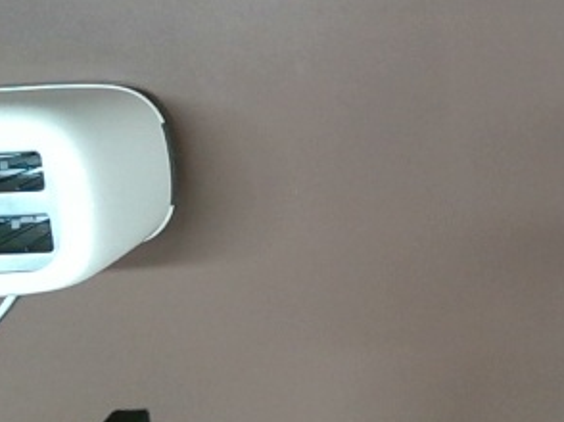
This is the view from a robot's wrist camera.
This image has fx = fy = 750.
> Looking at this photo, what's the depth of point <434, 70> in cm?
Close to 60.3 cm.
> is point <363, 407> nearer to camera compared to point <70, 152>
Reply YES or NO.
NO
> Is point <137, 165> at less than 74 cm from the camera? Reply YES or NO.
YES
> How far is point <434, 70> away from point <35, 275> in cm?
33.5 cm
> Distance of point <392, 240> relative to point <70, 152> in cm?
Best guess: 27.4 cm.
